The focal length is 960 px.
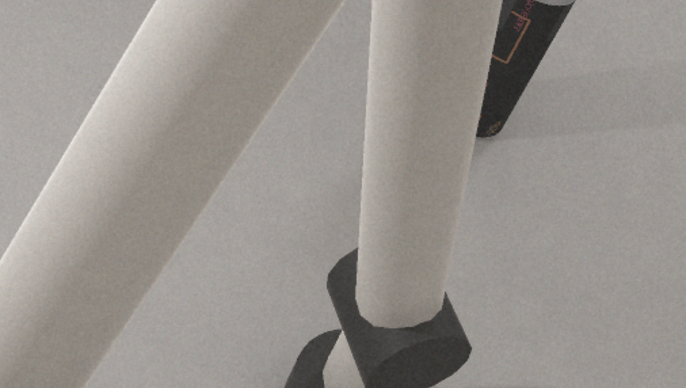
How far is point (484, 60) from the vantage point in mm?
309

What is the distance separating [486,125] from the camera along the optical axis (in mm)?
705

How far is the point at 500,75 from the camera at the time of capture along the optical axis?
0.670m

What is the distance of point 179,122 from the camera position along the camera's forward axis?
0.781ft

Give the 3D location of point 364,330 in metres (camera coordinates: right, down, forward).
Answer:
(0.010, 0.062, 0.442)

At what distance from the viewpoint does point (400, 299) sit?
1.352 feet

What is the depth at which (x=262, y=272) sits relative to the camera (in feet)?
1.905

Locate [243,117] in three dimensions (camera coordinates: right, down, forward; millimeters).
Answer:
(-25, -19, 243)

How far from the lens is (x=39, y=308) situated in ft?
0.842

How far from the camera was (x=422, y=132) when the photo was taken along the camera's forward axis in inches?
12.79

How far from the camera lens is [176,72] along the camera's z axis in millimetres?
234
